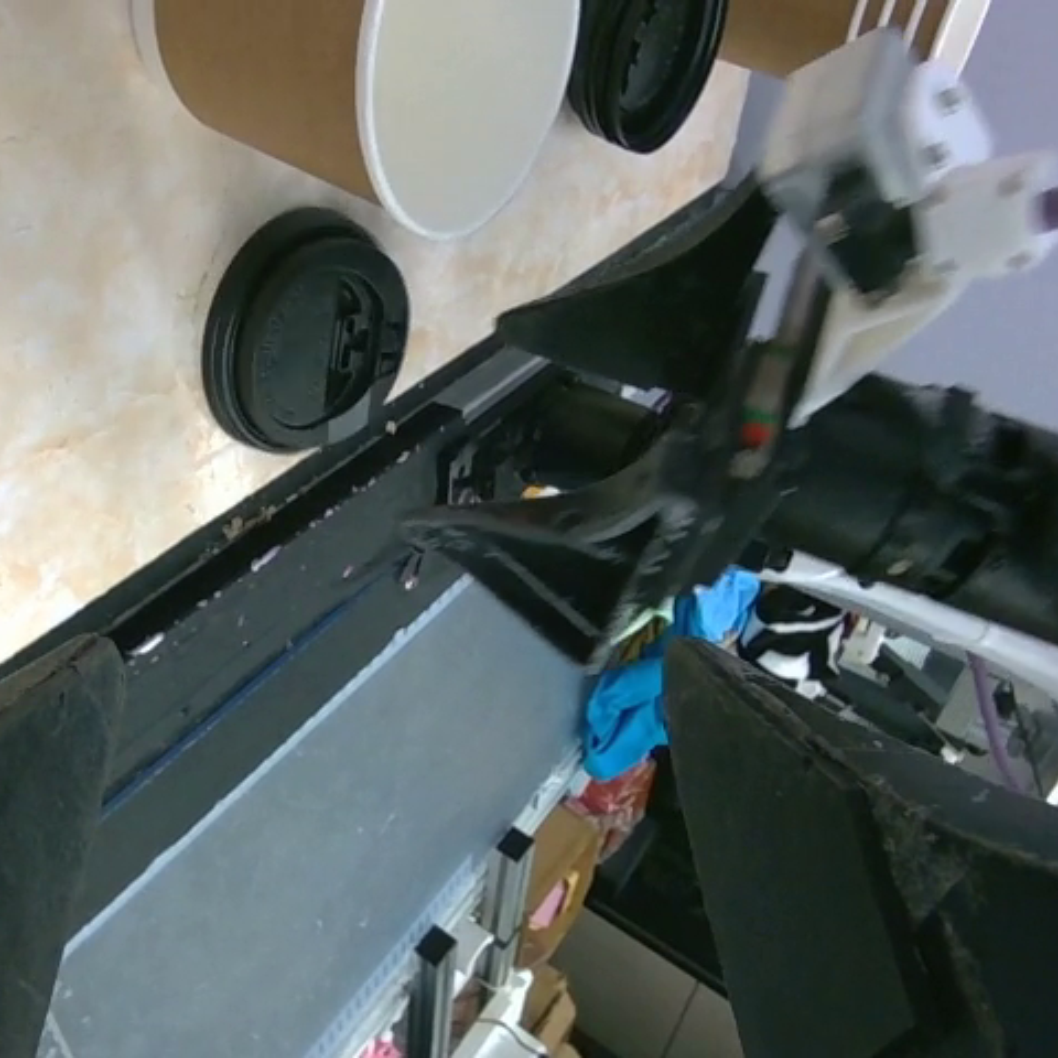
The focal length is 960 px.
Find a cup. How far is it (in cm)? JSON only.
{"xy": [395, 93], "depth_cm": 21.2}
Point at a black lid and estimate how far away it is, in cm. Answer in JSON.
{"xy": [311, 307], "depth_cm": 33.3}
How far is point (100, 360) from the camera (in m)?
0.290
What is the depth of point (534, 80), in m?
0.260
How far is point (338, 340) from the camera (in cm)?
35.2
